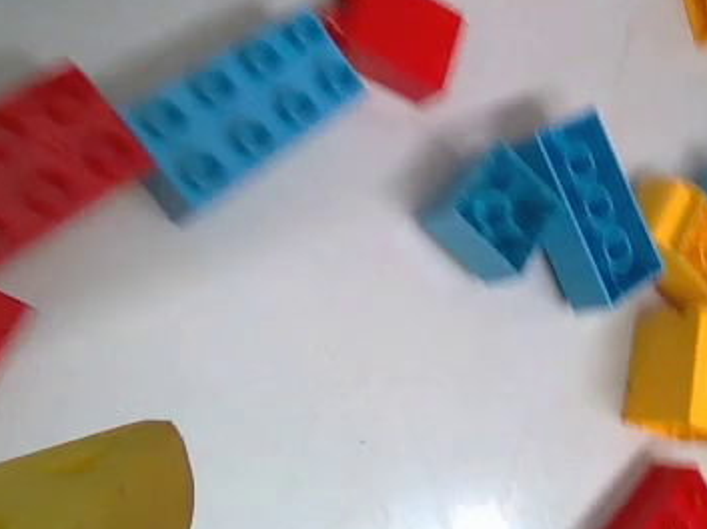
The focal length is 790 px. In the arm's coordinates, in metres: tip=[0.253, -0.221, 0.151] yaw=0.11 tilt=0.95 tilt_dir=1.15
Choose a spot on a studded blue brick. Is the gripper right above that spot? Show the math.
Studded blue brick: pixel (217, 123)
Where the gripper would land: (177, 449)
Error right in the picture ≈ -0.004 m
Error up in the picture ≈ 0.080 m
Picture right, in the arm's axes = (cos(yaw), sin(yaw)) = (cos(0.11), sin(0.11)) = (0.994, 0.110)
Picture up, in the arm's axes = (-sin(yaw), cos(yaw)) = (-0.110, 0.994)
Move = error right * picture right + error up * picture up = -0.004 * (0.994, 0.110) + 0.080 * (-0.110, 0.994) = (-0.013, 0.079) m
Target = tip + move = (0.253, -0.221) + (-0.013, 0.079) = (0.240, -0.142) m
Distance to move = sqrt((-0.013)^2 + 0.079^2) = 0.080 m
Lined up (within 0.02 m)? 0.080 >= 0.02, so no
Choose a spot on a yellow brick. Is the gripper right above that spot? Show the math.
Yellow brick: pixel (693, 373)
Where the gripper would land: (177, 449)
Error right in the picture ≈ 0.159 m
Error up in the picture ≈ 0.023 m
Picture right, in the arm's axes = (cos(yaw), sin(yaw)) = (cos(0.11), sin(0.11)) = (0.994, 0.110)
Picture up, in the arm's axes = (-sin(yaw), cos(yaw)) = (-0.110, 0.994)
Move = error right * picture right + error up * picture up = 0.159 * (0.994, 0.110) + 0.023 * (-0.110, 0.994) = (0.156, 0.040) m
Target = tip + move = (0.253, -0.221) + (0.156, 0.040) = (0.409, -0.181) m
Distance to move = sqrt(0.156^2 + 0.040^2) = 0.161 m
Lined up (within 0.02 m)? 0.161 >= 0.02, so no
